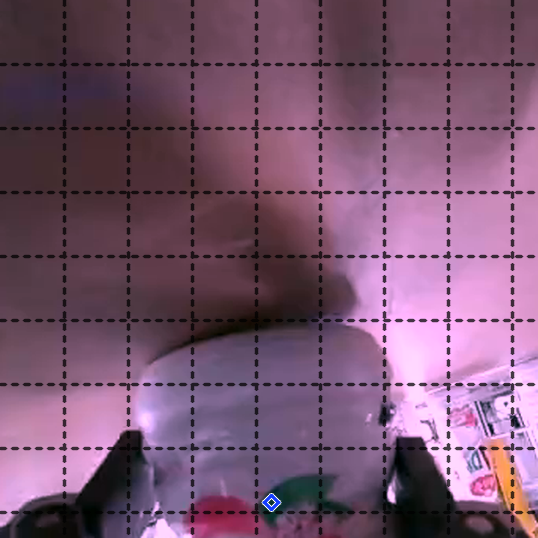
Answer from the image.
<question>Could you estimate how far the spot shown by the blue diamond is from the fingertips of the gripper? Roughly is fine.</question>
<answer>5 centimeters</answer>
